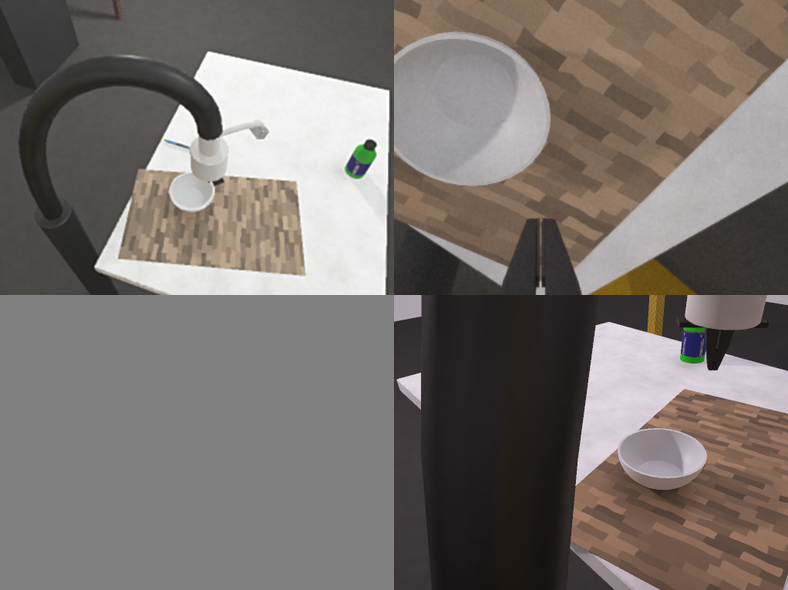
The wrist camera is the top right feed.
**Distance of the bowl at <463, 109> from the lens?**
27.3 centimetres

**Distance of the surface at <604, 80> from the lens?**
27.6 centimetres

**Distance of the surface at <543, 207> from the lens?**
34.4 centimetres

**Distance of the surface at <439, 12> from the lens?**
23.3 centimetres

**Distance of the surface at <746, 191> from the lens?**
35.4 centimetres

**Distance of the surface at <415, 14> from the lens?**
23.2 centimetres

